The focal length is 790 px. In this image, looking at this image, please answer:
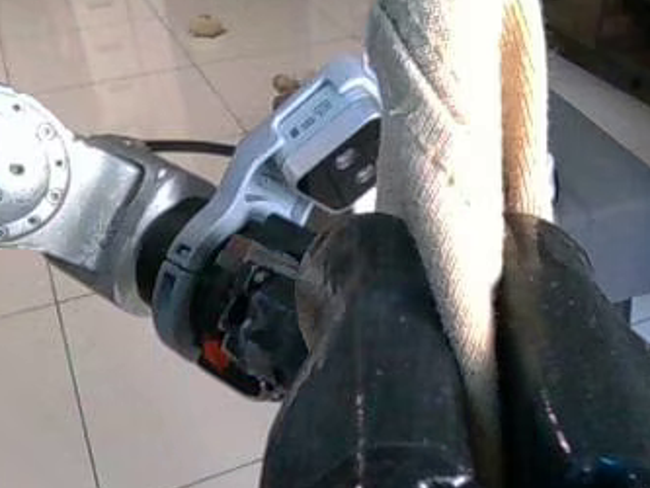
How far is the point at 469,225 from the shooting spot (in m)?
0.068

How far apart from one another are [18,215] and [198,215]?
0.071 m

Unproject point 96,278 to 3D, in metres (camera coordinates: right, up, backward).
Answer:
(-0.088, -0.014, -0.316)

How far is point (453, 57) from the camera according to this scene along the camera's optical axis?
0.073 metres

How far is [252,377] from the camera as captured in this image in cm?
26.1

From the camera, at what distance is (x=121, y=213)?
31.0cm

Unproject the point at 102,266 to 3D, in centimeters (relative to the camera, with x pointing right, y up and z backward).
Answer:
(-8.5, -0.9, -31.2)

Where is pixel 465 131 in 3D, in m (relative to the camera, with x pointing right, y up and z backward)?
(0.013, 0.010, -0.071)

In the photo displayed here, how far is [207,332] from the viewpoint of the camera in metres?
0.270

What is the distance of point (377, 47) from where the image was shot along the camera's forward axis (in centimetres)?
7.9

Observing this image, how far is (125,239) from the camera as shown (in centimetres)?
30.8

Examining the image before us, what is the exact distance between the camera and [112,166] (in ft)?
1.025

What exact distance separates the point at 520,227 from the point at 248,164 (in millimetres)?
207

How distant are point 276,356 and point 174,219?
0.078m

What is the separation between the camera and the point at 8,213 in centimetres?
30.4
